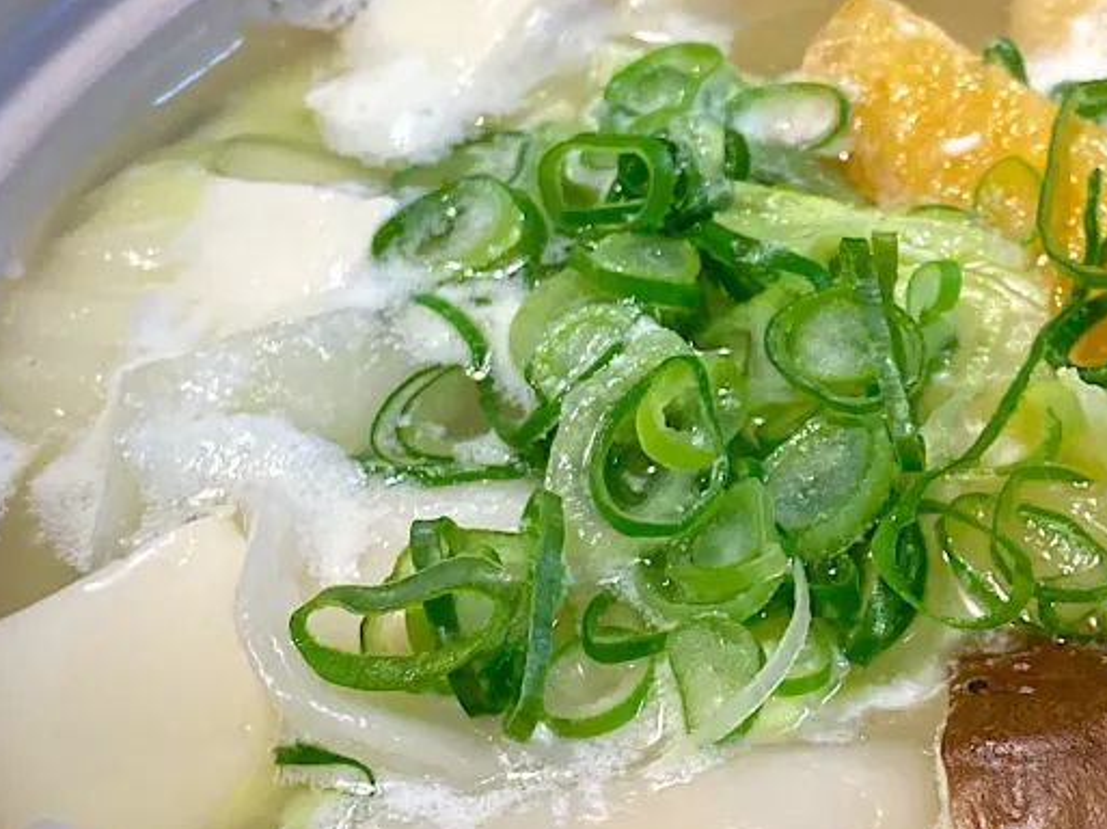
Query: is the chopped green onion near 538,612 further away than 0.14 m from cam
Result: yes
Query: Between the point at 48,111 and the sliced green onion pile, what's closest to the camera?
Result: sliced green onion pile
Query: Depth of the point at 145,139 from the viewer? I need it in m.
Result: 0.336
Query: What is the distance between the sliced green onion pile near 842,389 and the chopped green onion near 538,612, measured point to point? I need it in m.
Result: 0.038
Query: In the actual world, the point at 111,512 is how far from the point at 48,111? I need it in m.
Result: 0.060
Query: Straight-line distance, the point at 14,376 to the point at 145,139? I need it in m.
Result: 0.042
